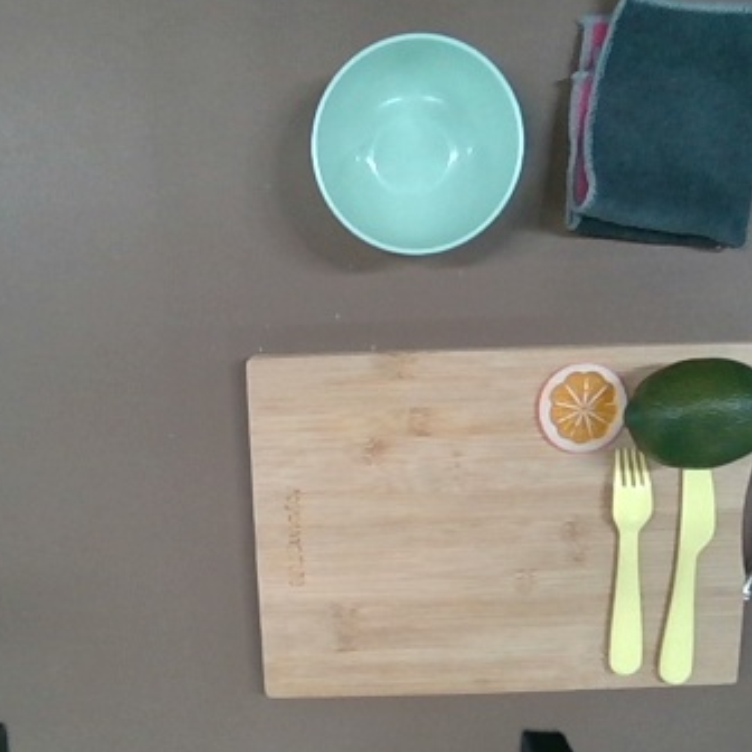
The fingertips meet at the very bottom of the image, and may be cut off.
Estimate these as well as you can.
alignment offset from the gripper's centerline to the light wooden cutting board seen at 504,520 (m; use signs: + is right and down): 0.130, 0.043
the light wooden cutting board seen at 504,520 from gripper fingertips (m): 0.427
